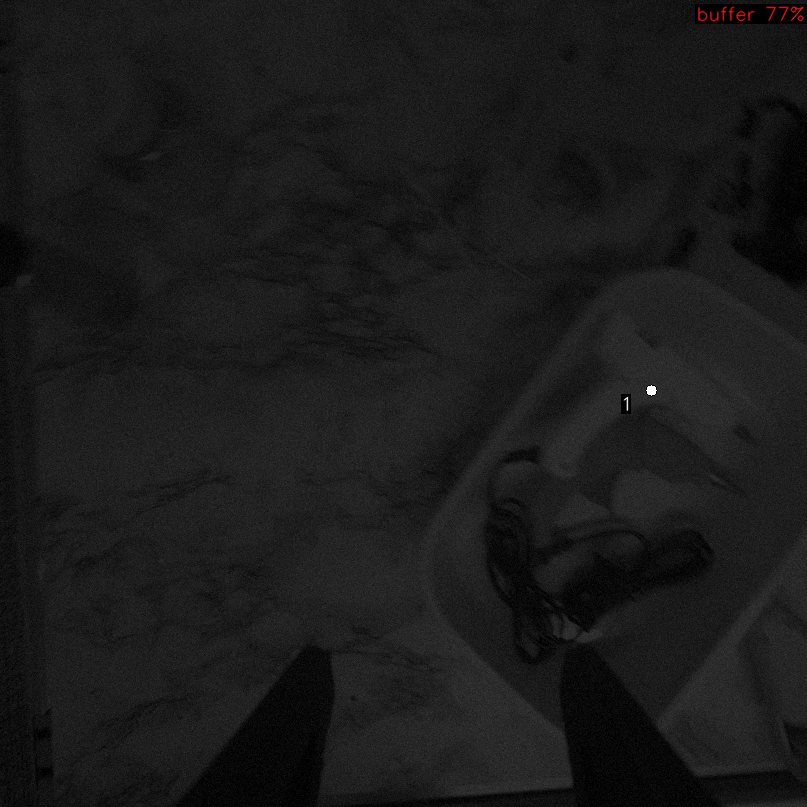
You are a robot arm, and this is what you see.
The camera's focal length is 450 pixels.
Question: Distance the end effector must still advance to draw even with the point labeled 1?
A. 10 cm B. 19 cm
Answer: B

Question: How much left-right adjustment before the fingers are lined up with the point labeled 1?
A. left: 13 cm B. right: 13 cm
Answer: B

